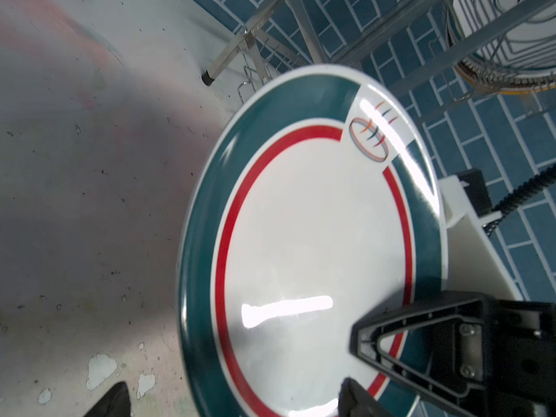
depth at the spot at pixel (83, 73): 8.6 in.
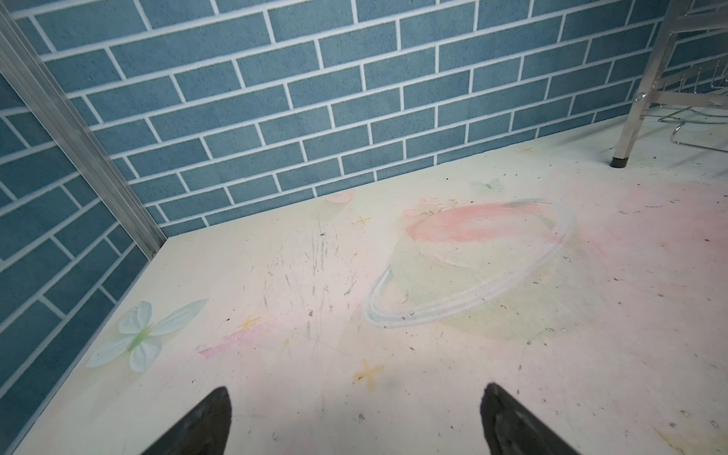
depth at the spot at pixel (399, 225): 13.4 in.
